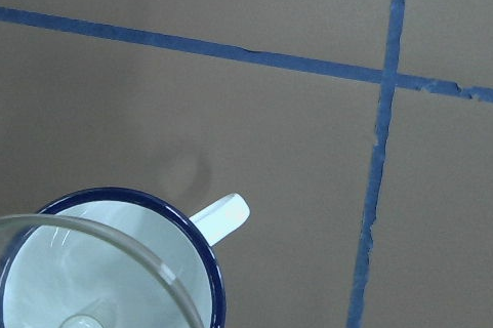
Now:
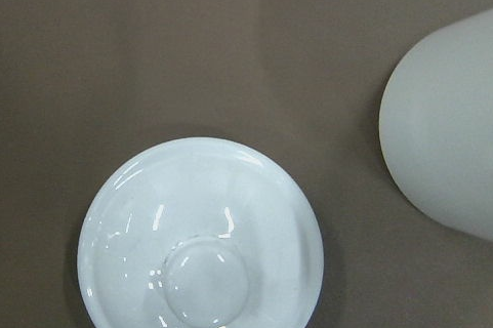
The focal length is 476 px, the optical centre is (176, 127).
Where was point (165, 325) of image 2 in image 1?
out of view
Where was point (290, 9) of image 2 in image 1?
[6, 169]
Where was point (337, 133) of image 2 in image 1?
hidden
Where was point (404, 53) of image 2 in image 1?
hidden
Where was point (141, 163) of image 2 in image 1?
out of view
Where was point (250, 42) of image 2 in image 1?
out of view
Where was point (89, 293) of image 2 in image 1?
out of view
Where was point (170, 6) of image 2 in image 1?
out of view
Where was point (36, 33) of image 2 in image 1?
out of view
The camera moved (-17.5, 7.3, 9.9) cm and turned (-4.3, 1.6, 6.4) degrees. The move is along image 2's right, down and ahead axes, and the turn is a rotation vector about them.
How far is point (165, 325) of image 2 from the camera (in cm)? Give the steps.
Same point in image 1: out of view, so can't triangulate
Depth ~ 20.1 cm
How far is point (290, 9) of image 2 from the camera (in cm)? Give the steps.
Same point in image 1: (6, 169)
Lens distortion: small
Corrected for the turn = (6, 169) rotated by (4.3, -1.6, -6.4) degrees = (-4, 153)
Disparity in x = -4 - 290 = -294 px
Pixels from centre = -4 - 176 = -180 px
Depth = (focal length * move right - pixels from centre * move ahead) / disparity = (476 * (-17.5) - (-180) * 9.9) / (-294) = (-8330 - (-1782)) / (-294) = -6548 / (-294) = 22.3 cm
